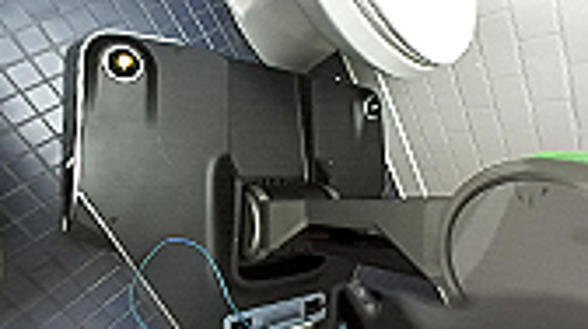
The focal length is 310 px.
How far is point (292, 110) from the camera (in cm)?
68.4
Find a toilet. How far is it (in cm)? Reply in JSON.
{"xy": [407, 36], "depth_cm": 54.4}
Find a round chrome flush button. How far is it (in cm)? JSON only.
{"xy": [124, 64], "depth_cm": 46.3}
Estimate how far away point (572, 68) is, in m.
0.658
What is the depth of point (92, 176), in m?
0.435
